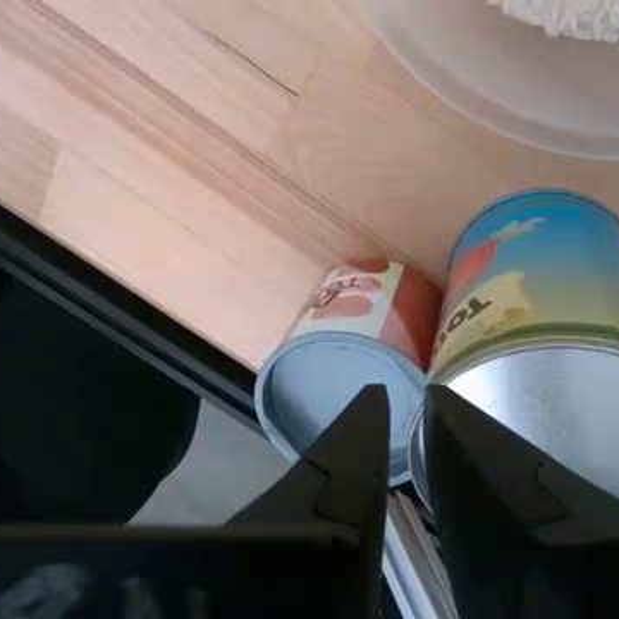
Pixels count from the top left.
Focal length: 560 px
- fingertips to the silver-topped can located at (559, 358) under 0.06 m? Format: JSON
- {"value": true}
